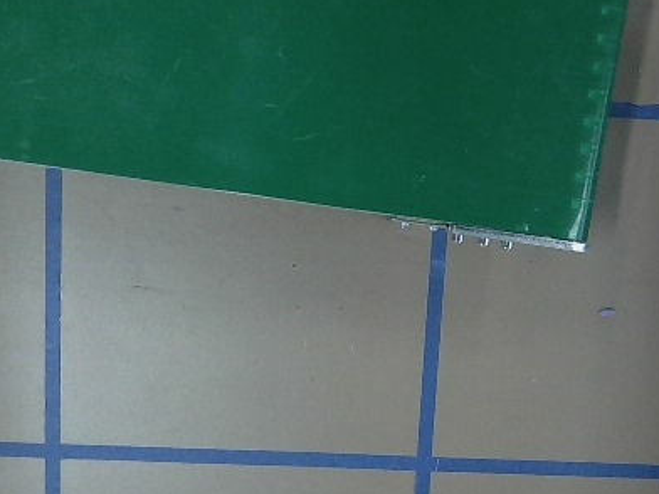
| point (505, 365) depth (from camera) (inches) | 20 |
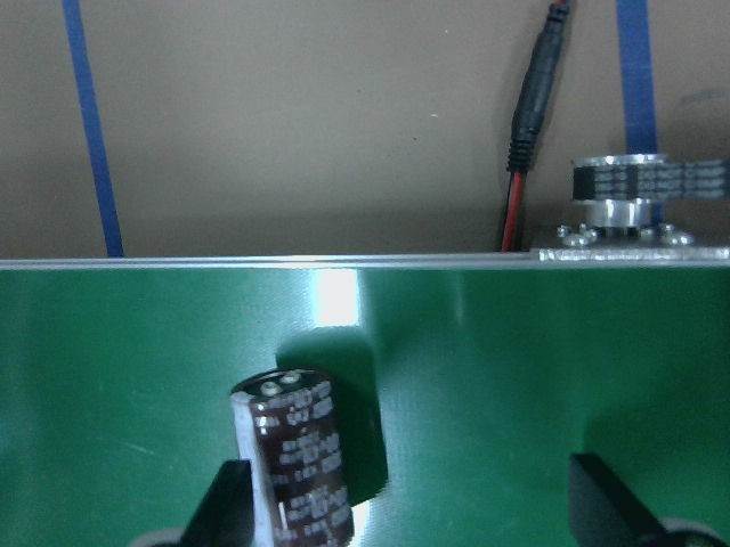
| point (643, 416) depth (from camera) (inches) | 6 |
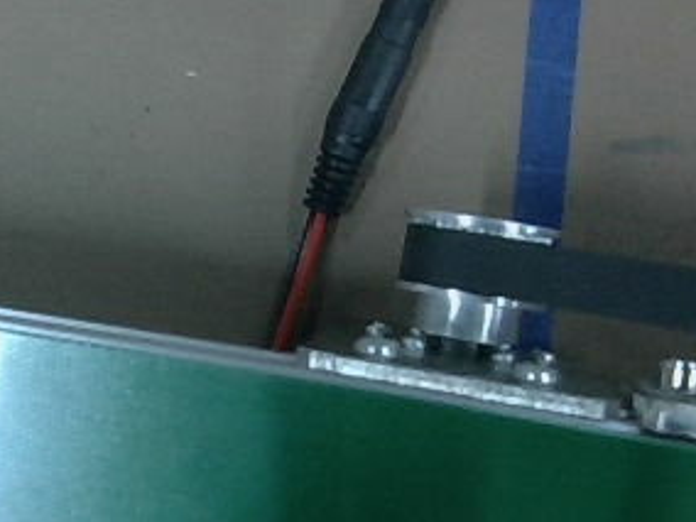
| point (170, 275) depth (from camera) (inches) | 10 |
